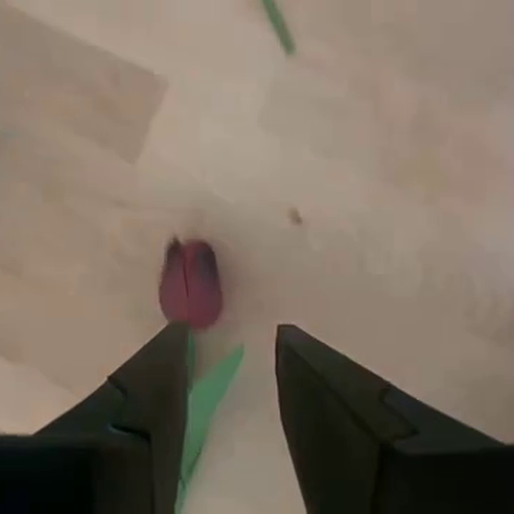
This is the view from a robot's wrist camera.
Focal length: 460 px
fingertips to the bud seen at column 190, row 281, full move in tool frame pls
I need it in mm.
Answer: You'd move 11 millimeters to the left, 34 millimeters down and 111 millimeters forward.
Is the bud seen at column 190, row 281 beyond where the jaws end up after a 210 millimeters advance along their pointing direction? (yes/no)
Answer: No.
